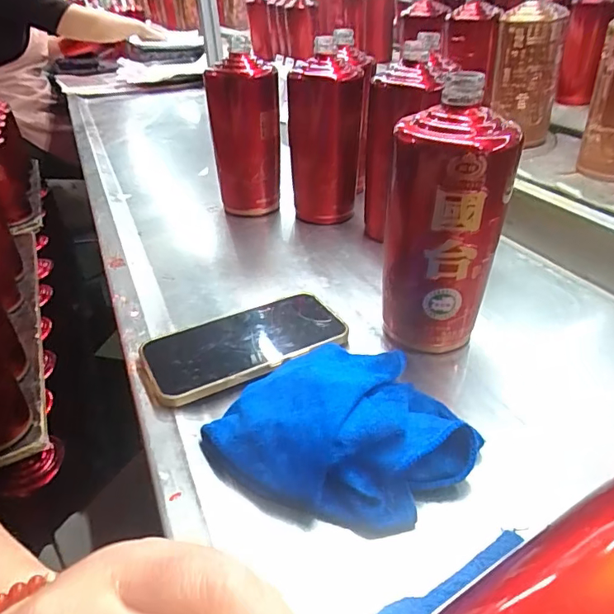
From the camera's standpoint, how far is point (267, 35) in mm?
1290

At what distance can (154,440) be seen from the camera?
320mm

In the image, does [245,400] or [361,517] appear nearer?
[361,517]

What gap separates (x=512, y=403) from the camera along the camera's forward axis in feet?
1.265

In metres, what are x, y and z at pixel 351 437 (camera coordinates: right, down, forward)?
(0.025, 0.074, 0.272)

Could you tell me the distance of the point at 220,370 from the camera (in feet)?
1.176

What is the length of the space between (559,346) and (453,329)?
105mm

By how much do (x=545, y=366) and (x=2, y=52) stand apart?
72.36 inches

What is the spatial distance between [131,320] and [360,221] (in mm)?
296

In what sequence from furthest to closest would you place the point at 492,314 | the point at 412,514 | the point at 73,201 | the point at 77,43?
the point at 73,201, the point at 77,43, the point at 492,314, the point at 412,514

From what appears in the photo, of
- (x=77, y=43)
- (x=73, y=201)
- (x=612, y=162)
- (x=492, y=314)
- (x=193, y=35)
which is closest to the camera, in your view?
(x=492, y=314)

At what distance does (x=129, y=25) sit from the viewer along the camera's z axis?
1270mm

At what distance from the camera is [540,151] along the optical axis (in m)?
0.654

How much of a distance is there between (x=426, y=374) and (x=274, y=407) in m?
0.136

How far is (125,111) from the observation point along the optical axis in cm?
115.1

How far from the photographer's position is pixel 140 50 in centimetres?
145.5

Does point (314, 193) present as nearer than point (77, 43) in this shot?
Yes

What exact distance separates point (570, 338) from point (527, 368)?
1.86 inches

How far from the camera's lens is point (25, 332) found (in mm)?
693

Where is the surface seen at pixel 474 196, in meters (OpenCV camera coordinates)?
(0.103, -0.068, 0.298)

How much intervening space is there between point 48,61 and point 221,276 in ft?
4.425

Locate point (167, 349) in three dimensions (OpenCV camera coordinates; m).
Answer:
(-0.111, 0.034, 0.382)

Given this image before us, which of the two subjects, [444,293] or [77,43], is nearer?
[444,293]
